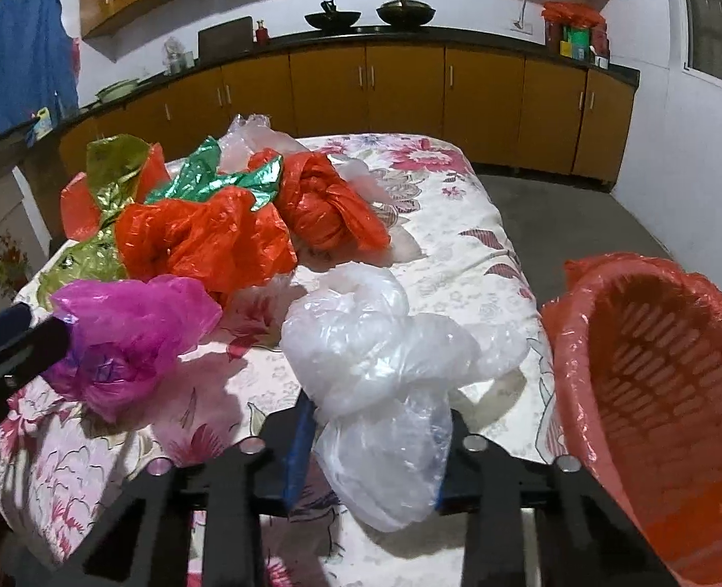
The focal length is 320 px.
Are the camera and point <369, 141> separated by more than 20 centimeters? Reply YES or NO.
YES
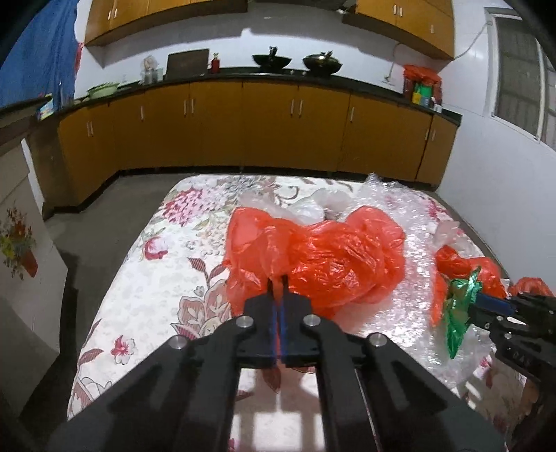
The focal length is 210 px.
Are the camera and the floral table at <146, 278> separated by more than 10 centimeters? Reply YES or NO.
YES
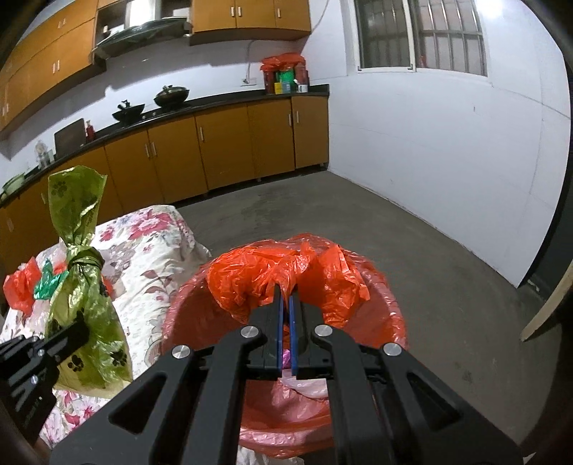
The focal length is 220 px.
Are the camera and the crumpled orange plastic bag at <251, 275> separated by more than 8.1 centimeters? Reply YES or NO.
YES
